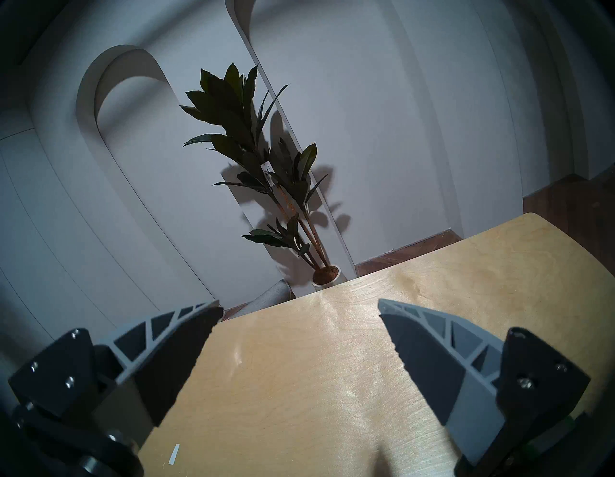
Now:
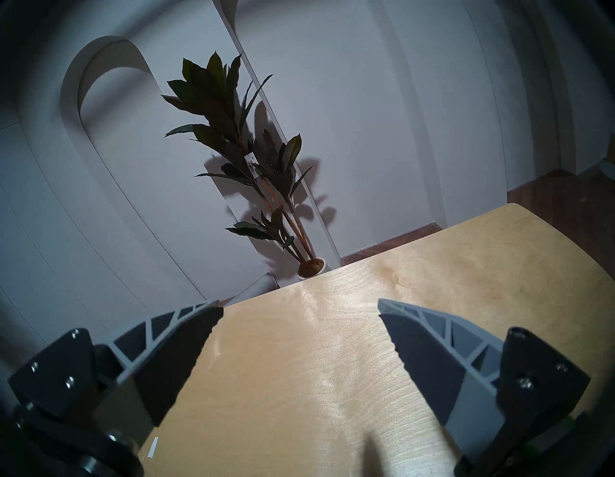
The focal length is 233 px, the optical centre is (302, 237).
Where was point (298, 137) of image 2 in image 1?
[313, 145]
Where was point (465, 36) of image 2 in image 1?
[478, 43]
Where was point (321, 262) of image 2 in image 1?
[336, 269]
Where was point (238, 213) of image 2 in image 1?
[254, 221]
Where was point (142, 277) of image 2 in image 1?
[159, 282]
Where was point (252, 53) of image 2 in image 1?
[268, 64]
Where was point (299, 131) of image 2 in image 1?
[314, 139]
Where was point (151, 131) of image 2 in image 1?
[169, 140]
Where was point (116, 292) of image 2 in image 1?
[132, 297]
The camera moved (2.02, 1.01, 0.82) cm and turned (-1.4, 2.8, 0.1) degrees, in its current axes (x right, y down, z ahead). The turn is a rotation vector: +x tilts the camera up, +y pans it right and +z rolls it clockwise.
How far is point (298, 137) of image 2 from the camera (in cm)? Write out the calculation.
Same point in image 1: (313, 145)
Lens distortion: small
With the camera's turn undone = (313, 145) rotated by (1.4, -2.8, -0.1) degrees = (301, 138)
Parallax in x = 301 - 298 = 3 px, too small to triangulate
Depth ~ 121.4 cm
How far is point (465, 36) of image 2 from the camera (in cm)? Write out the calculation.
Same point in image 1: (478, 43)
Lens distortion: too large to triangulate
Depth ~ 99.9 cm
